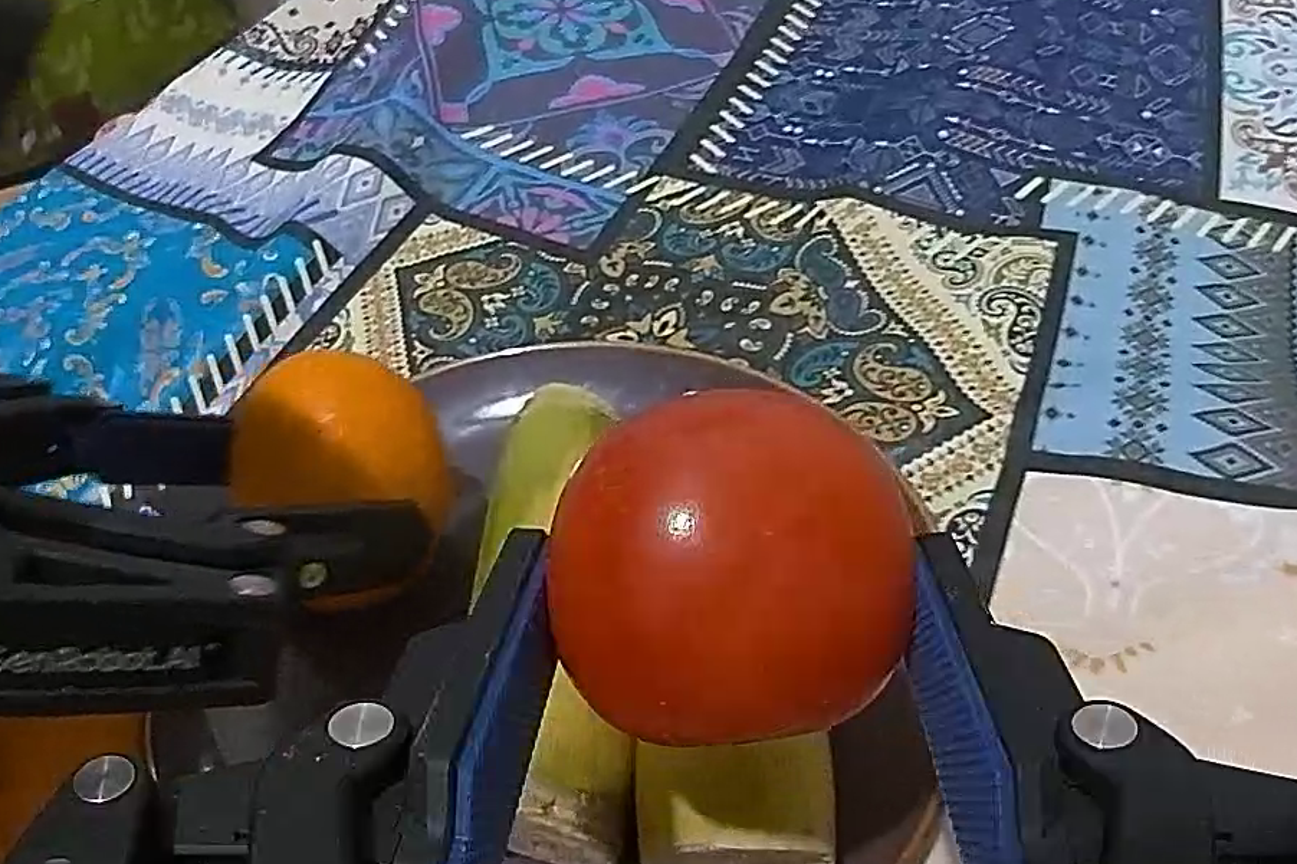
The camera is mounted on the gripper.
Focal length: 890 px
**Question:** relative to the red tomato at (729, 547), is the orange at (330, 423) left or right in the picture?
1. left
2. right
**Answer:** 1.

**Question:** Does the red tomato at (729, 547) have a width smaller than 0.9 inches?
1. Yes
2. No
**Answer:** 2.

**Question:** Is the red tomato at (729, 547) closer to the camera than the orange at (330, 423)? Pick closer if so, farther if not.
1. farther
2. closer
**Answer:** 2.

